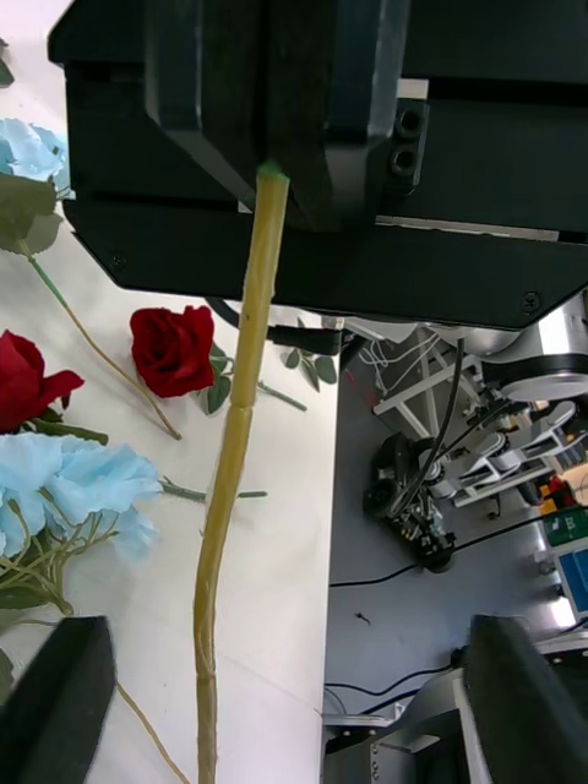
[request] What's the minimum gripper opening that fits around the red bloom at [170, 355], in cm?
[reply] 7.1 cm.
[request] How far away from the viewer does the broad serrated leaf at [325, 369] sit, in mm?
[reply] 802 mm.
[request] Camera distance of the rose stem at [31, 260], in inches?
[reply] 15.5 in.
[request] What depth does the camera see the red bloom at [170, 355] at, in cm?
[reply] 43.1 cm.
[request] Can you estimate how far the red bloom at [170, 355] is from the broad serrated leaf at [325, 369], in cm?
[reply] 40.6 cm.
